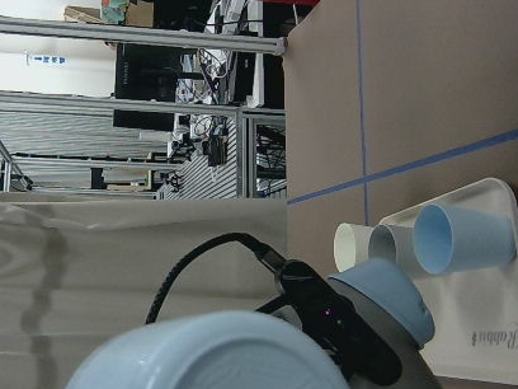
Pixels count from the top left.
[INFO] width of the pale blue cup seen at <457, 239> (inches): 2.6
